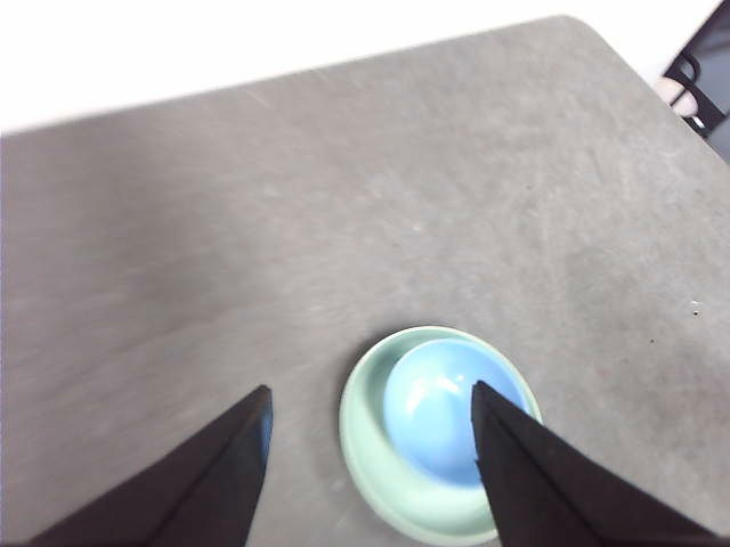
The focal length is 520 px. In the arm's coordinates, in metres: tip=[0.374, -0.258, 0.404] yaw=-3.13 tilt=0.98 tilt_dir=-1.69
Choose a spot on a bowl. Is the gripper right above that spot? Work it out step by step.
Bowl: at (427, 401)
Where the gripper would land: below the picture
Error right in the picture ≈ 0.126 m
Error up in the picture ≈ 0.146 m
Picture right, in the arm's axes = (cos(yaw), sin(yaw)) = (cos(-3.13), sin(-3.13)) = (-1.000, -0.012)
Picture up, in the arm's axes = (-sin(yaw), cos(yaw)) = (0.012, -1.000)
Move = error right · picture right + error up · picture up = 0.126 · (-1.000, -0.012) + 0.146 · (0.012, -1.000) = (-0.124, -0.148) m
Goal = tip + move = (0.374, -0.258) + (-0.124, -0.148) = (0.250, -0.406) m
Length of the move = √((-0.124)² + (-0.148)²) = 0.193 m
Lined up (within 0.02 m)? 0.193 ≥ 0.02, so no
